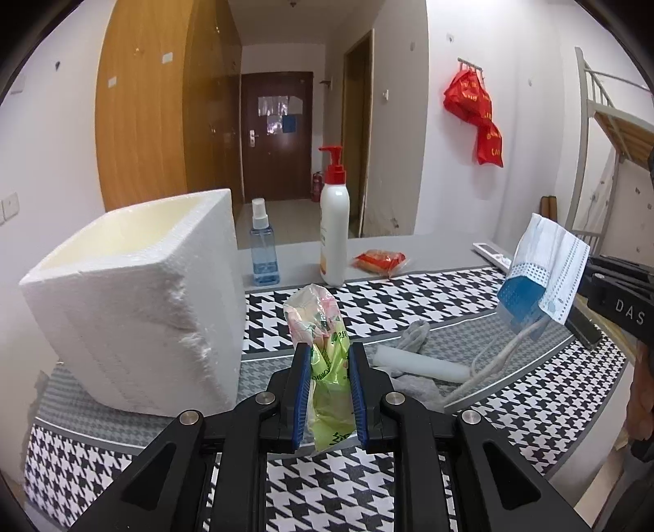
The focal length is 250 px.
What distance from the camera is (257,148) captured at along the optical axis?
124.33 inches

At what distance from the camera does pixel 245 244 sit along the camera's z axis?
228.7 centimetres

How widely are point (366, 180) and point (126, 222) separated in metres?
2.034

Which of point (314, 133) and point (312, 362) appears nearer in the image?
point (312, 362)

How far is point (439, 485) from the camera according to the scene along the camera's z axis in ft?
0.131

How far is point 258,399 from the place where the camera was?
0.243ft

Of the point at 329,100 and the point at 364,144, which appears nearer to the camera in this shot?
the point at 364,144

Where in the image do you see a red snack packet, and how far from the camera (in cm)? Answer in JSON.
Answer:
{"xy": [379, 260], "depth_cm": 40.5}

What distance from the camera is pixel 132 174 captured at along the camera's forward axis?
0.957 m

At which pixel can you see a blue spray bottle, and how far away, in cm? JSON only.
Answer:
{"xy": [263, 249], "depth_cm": 35.2}

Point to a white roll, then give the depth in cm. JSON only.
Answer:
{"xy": [421, 367], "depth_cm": 22.7}

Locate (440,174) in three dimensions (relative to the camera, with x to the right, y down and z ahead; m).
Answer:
(0.645, -0.634, 1.251)

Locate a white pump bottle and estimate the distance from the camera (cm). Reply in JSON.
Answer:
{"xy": [334, 228], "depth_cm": 32.8}

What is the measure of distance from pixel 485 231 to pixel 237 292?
1.816m

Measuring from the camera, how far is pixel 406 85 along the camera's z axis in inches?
44.78

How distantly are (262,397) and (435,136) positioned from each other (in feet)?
4.857

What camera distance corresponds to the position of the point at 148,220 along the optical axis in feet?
0.741

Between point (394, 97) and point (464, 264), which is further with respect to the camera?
point (394, 97)

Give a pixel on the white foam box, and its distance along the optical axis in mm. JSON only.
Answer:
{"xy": [135, 303], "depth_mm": 110}

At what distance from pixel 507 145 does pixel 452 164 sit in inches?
21.65

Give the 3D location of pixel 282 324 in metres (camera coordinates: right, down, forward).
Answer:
(-0.058, 0.049, 0.305)

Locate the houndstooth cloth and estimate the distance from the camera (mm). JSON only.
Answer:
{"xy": [408, 303], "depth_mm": 347}

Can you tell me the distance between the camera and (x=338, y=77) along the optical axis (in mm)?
2217
